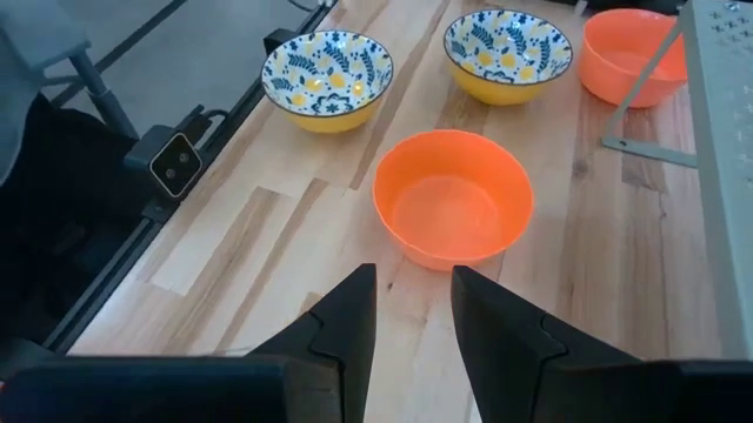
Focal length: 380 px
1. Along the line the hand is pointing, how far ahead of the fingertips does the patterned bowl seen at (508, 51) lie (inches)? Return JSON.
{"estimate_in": 13.9}
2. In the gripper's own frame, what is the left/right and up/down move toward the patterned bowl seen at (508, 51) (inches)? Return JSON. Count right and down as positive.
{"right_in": 5.2, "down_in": -3.1}
